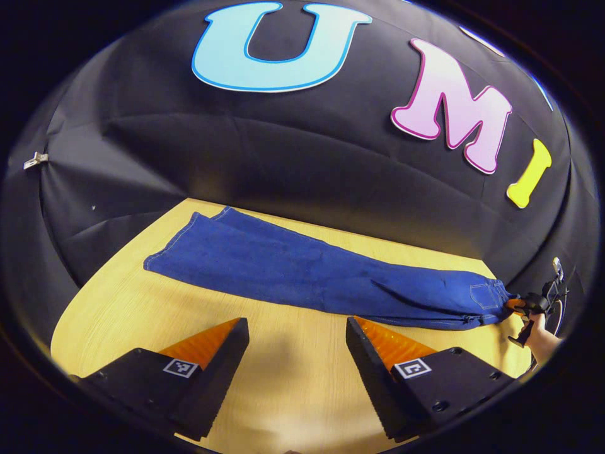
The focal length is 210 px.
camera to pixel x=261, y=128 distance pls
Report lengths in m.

about 0.336 meters

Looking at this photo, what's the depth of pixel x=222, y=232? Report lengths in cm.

about 41.3 centimeters

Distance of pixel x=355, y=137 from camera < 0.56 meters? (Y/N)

Y

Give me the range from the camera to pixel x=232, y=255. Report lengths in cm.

about 36.4 centimeters

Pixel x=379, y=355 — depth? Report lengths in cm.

about 8.5 centimeters

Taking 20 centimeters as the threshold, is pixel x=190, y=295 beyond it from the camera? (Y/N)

Y

